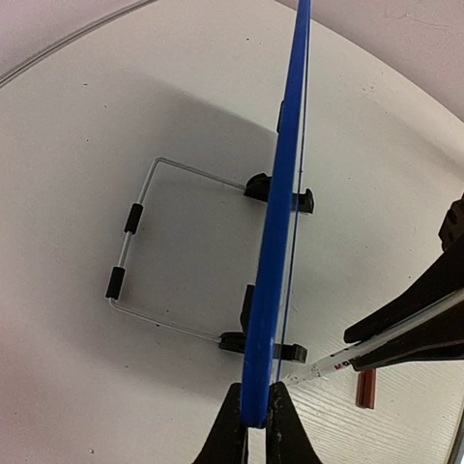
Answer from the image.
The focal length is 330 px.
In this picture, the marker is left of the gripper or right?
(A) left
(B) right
B
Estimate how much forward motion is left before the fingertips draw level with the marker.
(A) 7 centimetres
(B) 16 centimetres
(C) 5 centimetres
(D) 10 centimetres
C
